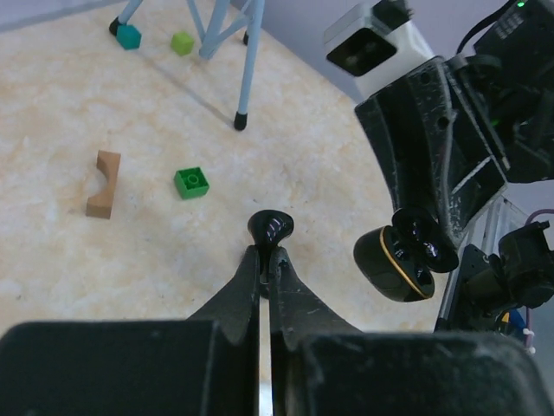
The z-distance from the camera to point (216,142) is 54 cm.
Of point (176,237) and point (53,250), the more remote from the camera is point (176,237).
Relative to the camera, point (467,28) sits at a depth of 64 cm.
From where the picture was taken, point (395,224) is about 23 cm away.
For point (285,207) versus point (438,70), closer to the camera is point (438,70).
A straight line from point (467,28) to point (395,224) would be 58 cm long.
